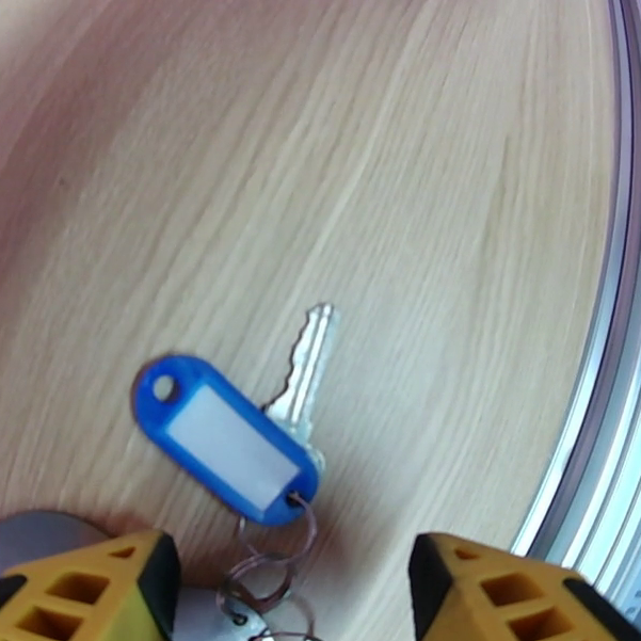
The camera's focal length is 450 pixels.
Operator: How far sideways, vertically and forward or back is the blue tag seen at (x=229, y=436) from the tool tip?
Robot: That's 0.016 m left, 0.020 m up and 0.018 m forward.
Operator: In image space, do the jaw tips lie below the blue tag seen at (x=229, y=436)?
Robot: Yes.
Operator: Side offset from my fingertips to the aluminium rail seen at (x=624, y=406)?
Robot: 0.137 m right, roughly.
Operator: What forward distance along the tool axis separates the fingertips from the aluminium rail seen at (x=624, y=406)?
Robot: Approximately 0.056 m.
